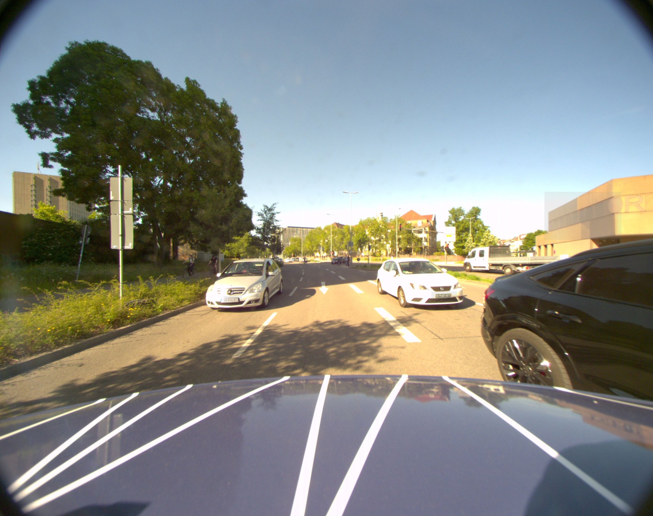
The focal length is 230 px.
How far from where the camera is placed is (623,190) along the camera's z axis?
18757mm

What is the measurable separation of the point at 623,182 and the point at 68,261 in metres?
47.7

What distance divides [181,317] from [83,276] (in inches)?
384

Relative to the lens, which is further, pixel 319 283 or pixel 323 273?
pixel 323 273

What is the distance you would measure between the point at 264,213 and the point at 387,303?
61.2 ft

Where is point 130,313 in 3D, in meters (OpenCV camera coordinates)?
(-5.20, 1.39, 6.05)

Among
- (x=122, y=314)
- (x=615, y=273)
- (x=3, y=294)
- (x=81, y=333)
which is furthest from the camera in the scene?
(x=3, y=294)

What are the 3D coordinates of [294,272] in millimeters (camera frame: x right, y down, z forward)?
(-3636, 1328, 25148)

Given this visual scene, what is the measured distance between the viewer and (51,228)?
20913mm

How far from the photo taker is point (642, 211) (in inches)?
720

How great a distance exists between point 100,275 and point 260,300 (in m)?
11.8

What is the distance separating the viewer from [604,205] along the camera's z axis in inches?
792

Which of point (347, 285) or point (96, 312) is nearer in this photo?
point (96, 312)

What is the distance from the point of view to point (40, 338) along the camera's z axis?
3997 mm

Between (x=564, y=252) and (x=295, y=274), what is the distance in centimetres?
3227

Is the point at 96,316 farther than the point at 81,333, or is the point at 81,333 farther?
the point at 96,316

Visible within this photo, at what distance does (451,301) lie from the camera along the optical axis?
20.0 feet

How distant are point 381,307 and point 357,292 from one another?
3.26 m

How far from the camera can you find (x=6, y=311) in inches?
276

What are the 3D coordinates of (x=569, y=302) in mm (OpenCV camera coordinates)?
(2077, 361, 1973)

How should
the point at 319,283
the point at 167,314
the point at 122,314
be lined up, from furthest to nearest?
the point at 319,283
the point at 167,314
the point at 122,314

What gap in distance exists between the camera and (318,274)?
21.5m

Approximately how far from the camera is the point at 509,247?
17.9 m
